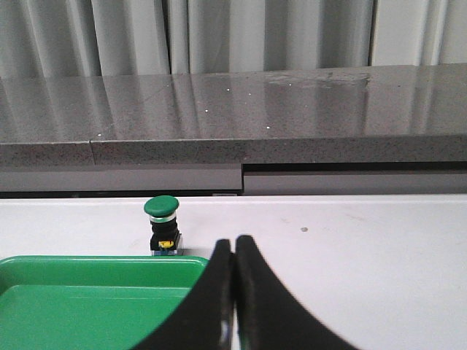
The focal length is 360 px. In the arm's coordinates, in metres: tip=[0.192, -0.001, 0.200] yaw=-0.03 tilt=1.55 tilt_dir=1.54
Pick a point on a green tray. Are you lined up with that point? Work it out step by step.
Green tray: pixel (94, 299)
Going straight down, the gripper lands: below the picture
Offset right in the picture ≈ -0.153 m
Offset up in the picture ≈ 0.200 m
Picture right, in the arm's axes = (cos(yaw), sin(yaw)) = (cos(-0.03), sin(-0.03)) = (1.000, -0.030)
Picture up, in the arm's axes = (-sin(yaw), cos(yaw)) = (0.030, 1.000)
Move = offset right × picture right + offset up × picture up = -0.153 × (1.000, -0.030) + 0.200 × (0.030, 1.000) = (-0.147, 0.205) m
Target = tip + move = (0.192, -0.001) + (-0.147, 0.205) = (0.045, 0.204) m
Length of the move = √((-0.147)² + 0.205²) = 0.252 m
Lined up (within 0.02 m)? 0.252 ≥ 0.02, so no
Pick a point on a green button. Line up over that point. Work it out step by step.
Green button: pixel (161, 225)
Going straight down, the gripper lands: below the picture
Offset right in the picture ≈ -0.085 m
Offset up in the picture ≈ 0.246 m
Picture right, in the arm's axes = (cos(yaw), sin(yaw)) = (cos(-0.03), sin(-0.03)) = (1.000, -0.030)
Picture up, in the arm's axes = (-sin(yaw), cos(yaw)) = (0.030, 1.000)
Move = offset right × picture right + offset up × picture up = -0.085 × (1.000, -0.030) + 0.246 × (0.030, 1.000) = (-0.078, 0.249) m
Target = tip + move = (0.192, -0.001) + (-0.078, 0.249) = (0.114, 0.248) m
Length of the move = √((-0.078)² + 0.249²) = 0.261 m
Lined up to begin with (within 0.02 m)? 0.261 ≥ 0.02, so no
